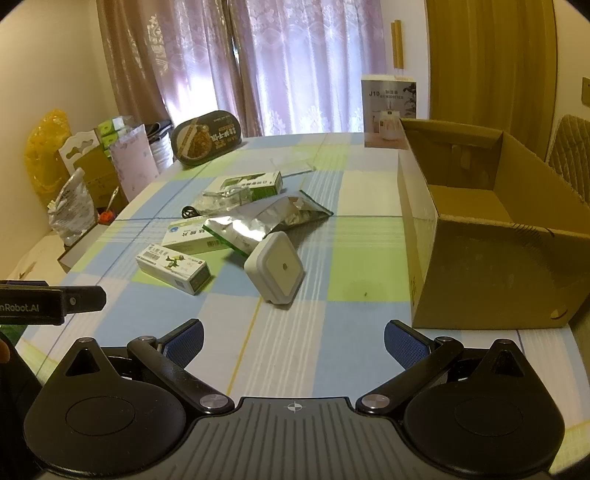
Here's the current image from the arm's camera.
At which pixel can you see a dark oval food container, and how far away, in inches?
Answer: (207, 142), 27 in
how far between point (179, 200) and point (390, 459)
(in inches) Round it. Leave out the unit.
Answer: 24
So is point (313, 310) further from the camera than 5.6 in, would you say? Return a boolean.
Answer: true
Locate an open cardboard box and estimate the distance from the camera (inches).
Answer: (479, 229), 7 in
